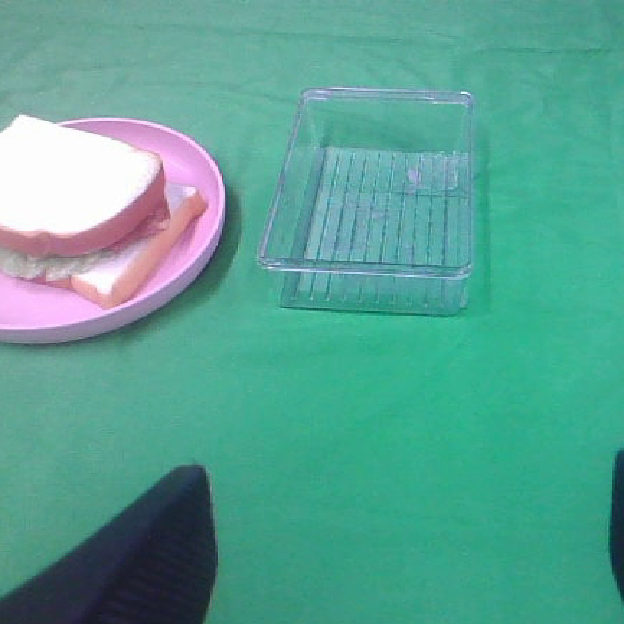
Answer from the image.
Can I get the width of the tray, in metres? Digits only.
0.148
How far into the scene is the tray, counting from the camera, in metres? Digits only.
0.538
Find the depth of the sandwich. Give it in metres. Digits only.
0.462
